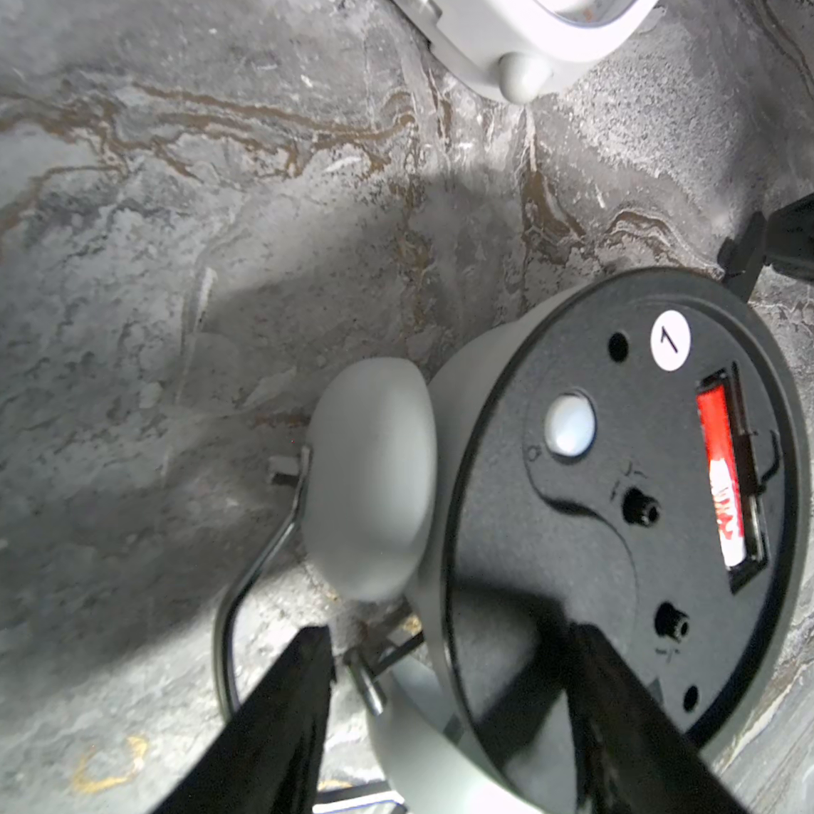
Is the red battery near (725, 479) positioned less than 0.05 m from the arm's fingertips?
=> no
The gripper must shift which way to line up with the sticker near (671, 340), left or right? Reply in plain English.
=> The side of the gripper that the sticker near (671, 340) is on is the right.
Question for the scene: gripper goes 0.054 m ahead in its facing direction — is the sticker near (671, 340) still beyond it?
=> no
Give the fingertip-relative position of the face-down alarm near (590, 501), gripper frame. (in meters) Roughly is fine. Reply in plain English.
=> From the current fingertip position, the face-down alarm near (590, 501) is reached by moving 0.03 m right, 0.03 m up and 0.01 m forward.
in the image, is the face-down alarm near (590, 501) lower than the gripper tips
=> No.
